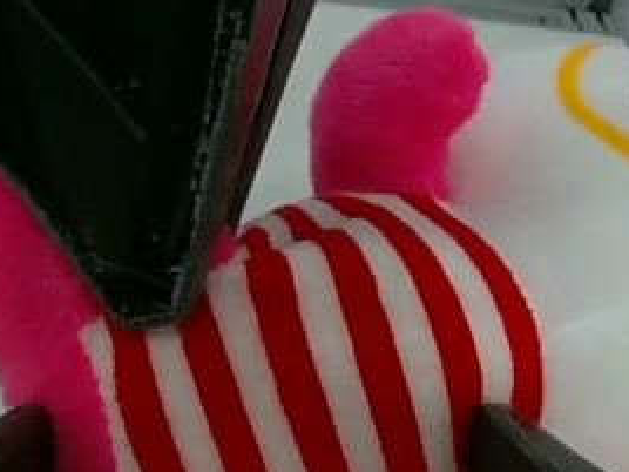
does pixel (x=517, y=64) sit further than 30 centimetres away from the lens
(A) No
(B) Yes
A
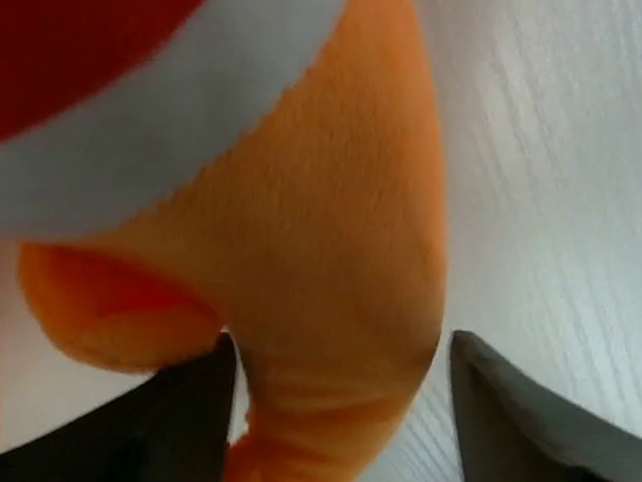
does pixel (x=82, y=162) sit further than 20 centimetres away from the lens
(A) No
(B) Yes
A
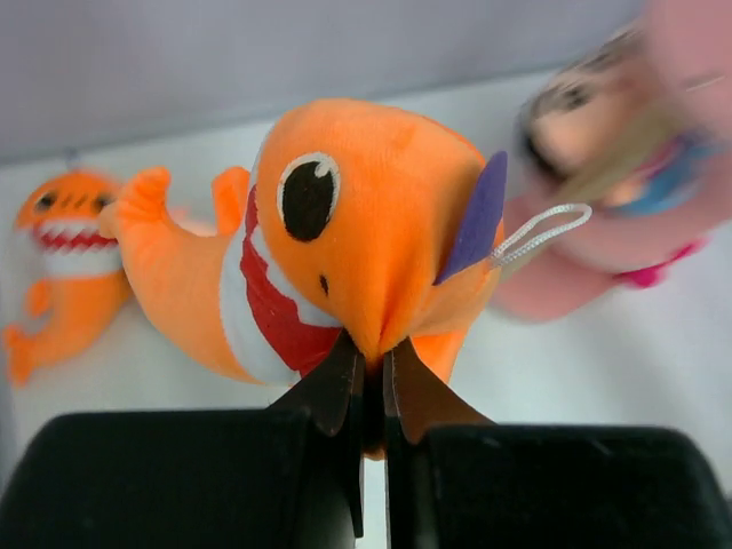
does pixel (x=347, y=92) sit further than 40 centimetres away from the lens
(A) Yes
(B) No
A
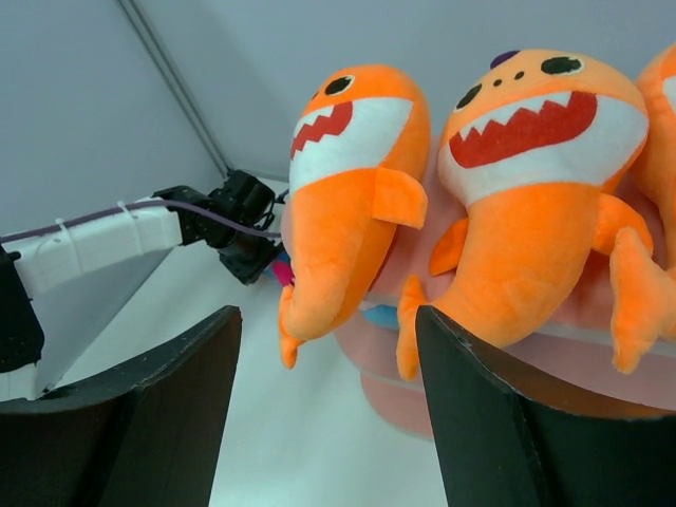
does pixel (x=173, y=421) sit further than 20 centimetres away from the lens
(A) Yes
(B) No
B
